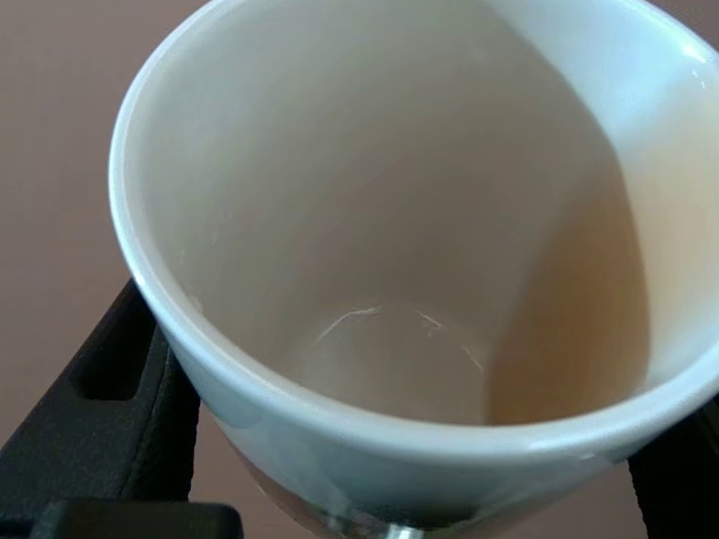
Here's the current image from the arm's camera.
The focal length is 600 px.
* **camera range to the smooth white cup seen at x=444, y=220 (centimetres):** 14.2
* **the spot at x=418, y=178 depth value (centimetres):** 13.4
* **the spot at x=688, y=9 vs the spot at x=512, y=157 farther:** spot at x=688, y=9
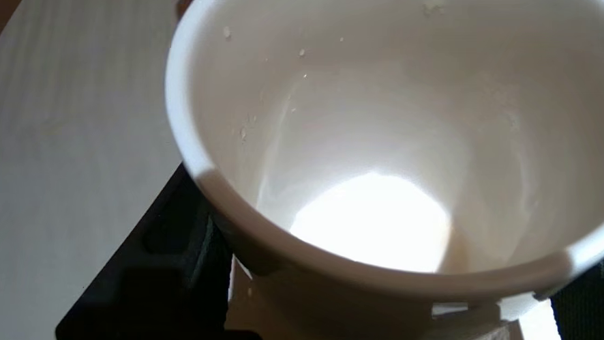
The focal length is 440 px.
* **camera range to the spot at x=153, y=74 (centimetres):** 22.3
* **the small handleless white cup seen at x=414, y=100 depth value (centimetres):** 13.6
* **the spot at x=367, y=74 vs the spot at x=35, y=85 farther:** spot at x=35, y=85
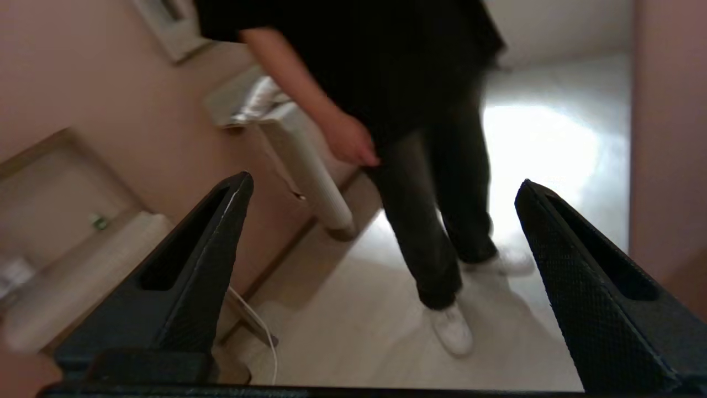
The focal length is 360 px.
* **camera range to the person seen at x=409, y=111 (centimetres):** 77.9
* **the spot at x=26, y=234 depth value (centimetres):** 116.6
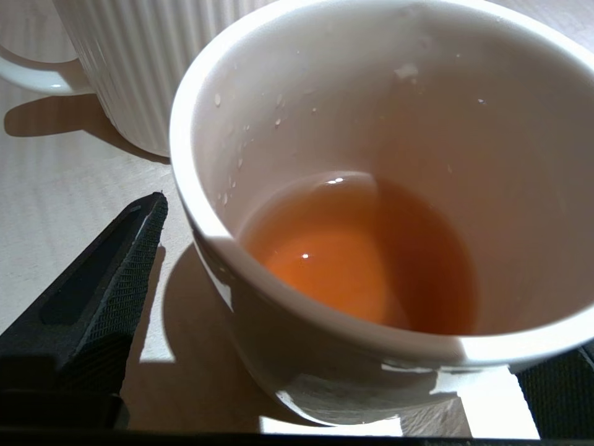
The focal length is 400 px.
* **camera range to the cup seen at x=409, y=205 (centimetres):** 13.3
* **the ribbed mug seen at x=132, y=61 depth value (centimetres):** 15.0
